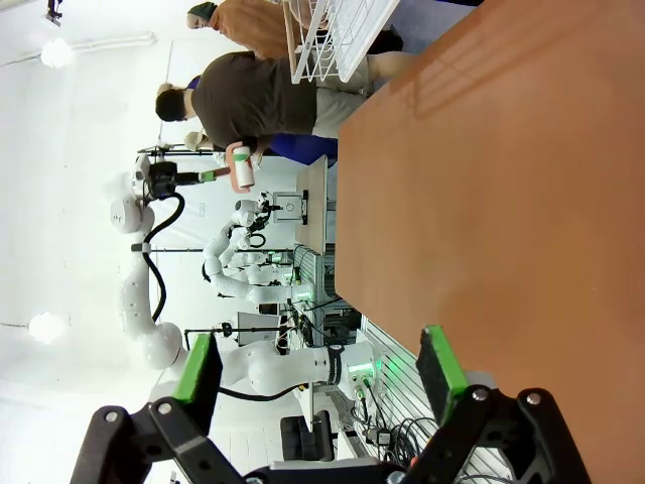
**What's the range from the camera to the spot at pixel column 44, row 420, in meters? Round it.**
2.26

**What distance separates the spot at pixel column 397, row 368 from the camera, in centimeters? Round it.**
94

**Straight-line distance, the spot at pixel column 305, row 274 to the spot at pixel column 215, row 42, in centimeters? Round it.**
249

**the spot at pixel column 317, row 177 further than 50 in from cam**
Yes

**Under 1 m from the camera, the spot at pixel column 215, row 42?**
No

